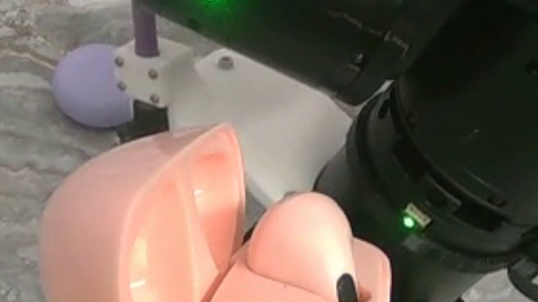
The pink earbud is approximately 1.2 cm in width.
Measured point to point, the pink earbud @ (303,240) and the pink charging case @ (154,289) are 2.0 cm apart.
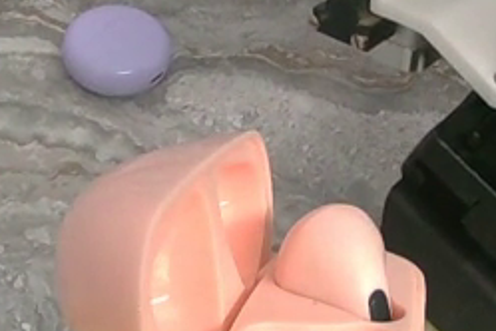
The lilac round case @ (116,50) is approximately 4.8 cm in width.
Measured point to point, the lilac round case @ (116,50) and the pink earbud @ (333,254) are 28.1 cm apart.
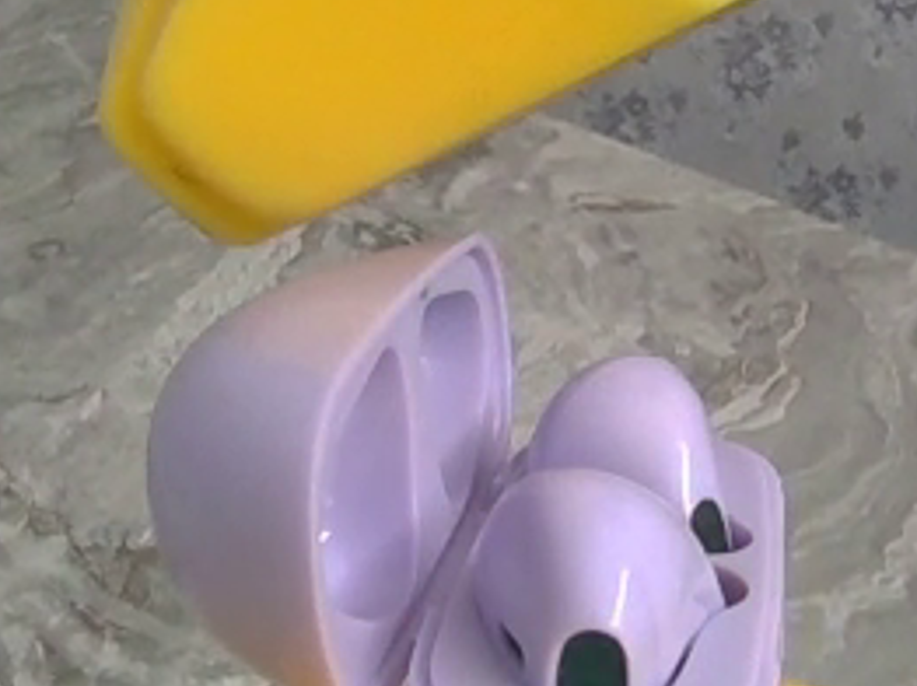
The lilac earbud @ (593,586) is approximately 1.3 cm in width.
